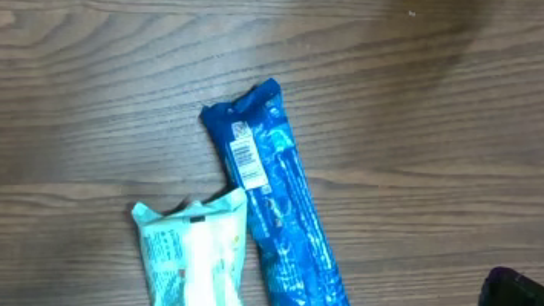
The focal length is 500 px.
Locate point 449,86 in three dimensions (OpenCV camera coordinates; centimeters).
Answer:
(14.7, -5.7, 43.4)

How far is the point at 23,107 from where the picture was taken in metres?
0.328

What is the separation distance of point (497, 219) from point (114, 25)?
35.3 centimetres

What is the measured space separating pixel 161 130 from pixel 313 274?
5.87 inches

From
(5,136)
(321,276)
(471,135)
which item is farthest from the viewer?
(471,135)

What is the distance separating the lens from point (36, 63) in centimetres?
33.0

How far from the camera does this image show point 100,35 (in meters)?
0.343

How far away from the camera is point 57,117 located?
336 mm

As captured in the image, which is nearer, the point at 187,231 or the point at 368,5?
the point at 187,231

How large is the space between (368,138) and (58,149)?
238 mm

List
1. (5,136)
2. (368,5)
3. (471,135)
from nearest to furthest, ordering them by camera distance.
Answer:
(5,136)
(368,5)
(471,135)

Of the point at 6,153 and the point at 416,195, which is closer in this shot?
the point at 6,153

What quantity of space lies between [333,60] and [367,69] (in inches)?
1.17

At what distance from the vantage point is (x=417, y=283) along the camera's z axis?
0.427 metres

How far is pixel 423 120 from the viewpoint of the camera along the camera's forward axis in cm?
42.6

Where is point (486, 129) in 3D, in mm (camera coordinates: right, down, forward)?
(179, -21, 445)

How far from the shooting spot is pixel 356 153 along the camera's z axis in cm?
40.8

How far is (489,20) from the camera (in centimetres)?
44.5

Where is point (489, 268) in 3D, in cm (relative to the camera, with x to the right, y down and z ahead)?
(18.0, 9.6, 44.8)

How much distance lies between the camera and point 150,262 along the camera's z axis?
337 mm

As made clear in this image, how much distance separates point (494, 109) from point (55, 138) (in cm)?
35.9

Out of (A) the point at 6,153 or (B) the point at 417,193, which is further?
(B) the point at 417,193

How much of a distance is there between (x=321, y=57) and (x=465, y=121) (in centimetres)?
13.8
